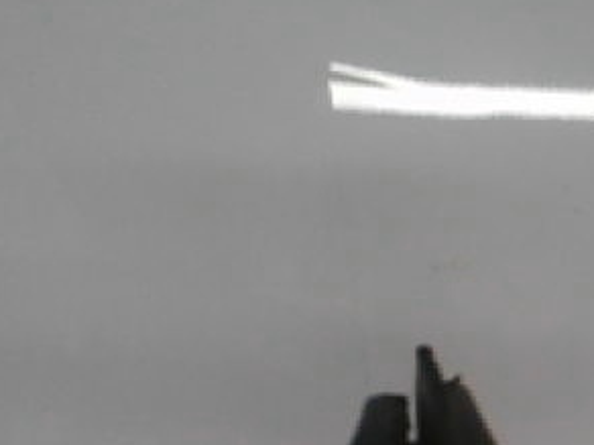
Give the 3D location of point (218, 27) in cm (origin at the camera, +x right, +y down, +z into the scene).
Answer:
(-2.8, -7.1, 36.6)

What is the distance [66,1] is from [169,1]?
0.037 meters

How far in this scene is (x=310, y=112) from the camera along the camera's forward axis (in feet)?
1.187

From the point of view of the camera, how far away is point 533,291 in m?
0.355

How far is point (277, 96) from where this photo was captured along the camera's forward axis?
0.363 metres

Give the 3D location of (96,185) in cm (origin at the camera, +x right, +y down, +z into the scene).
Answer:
(-7.2, -1.3, 37.2)

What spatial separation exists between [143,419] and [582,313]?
0.163 m

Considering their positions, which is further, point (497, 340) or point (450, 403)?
point (497, 340)

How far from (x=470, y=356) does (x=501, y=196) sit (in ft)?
0.194

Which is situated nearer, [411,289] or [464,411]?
[464,411]

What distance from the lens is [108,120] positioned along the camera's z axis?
0.371m

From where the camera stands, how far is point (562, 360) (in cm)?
35.6

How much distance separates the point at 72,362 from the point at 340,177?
118 millimetres

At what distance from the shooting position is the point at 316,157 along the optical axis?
36.2cm

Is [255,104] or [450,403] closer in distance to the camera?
[450,403]

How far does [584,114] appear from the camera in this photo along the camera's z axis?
13.82 inches

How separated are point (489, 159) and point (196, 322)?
0.398 ft

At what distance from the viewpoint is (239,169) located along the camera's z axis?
0.366 meters

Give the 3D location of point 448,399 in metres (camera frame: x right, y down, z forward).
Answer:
(0.016, 0.019, 0.108)

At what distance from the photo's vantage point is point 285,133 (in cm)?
36.3

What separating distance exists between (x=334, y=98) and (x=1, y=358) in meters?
0.153
